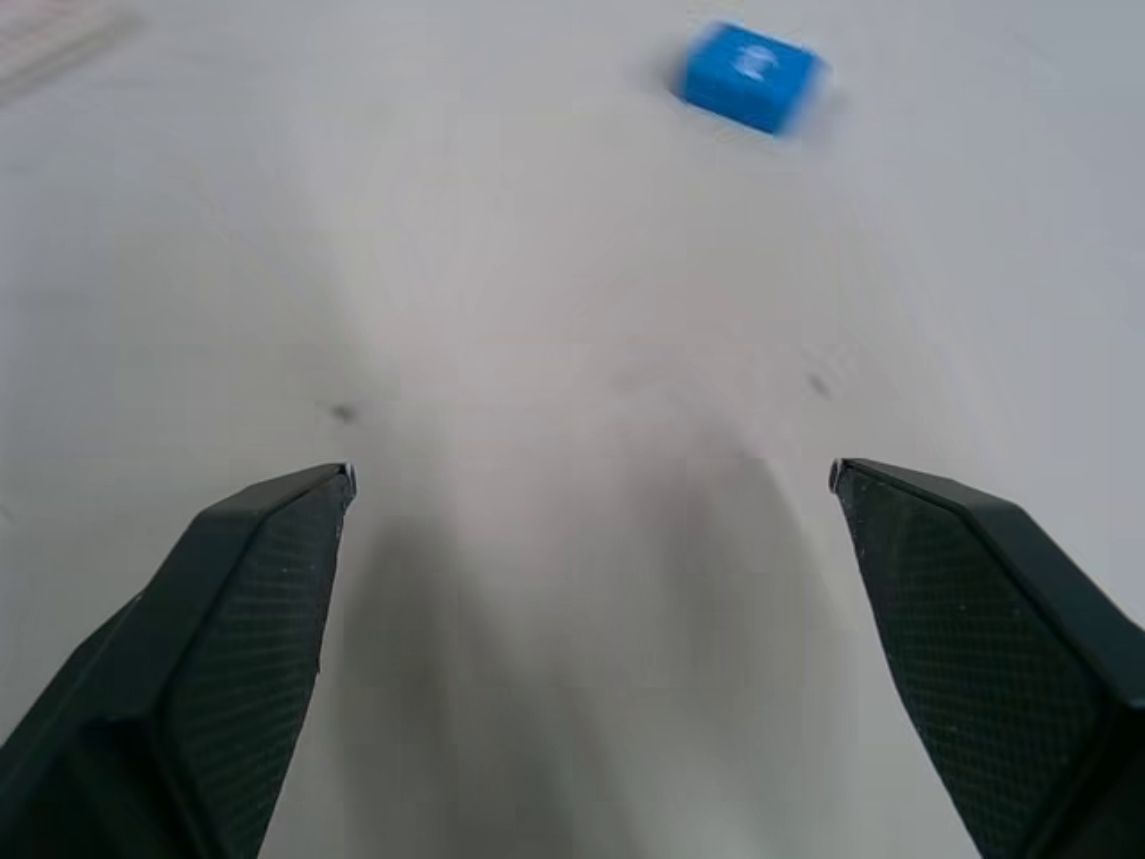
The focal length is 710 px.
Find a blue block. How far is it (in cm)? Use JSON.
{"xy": [745, 76], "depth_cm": 18.8}
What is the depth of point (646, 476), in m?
0.137
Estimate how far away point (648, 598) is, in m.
0.124
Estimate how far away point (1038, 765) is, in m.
0.062
